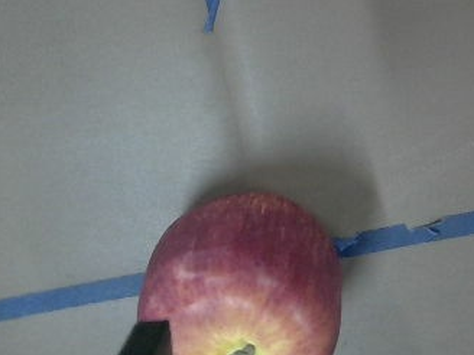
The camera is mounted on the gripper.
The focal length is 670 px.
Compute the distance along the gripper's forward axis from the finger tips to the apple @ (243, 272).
6 cm.
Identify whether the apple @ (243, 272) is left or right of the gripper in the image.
Left.
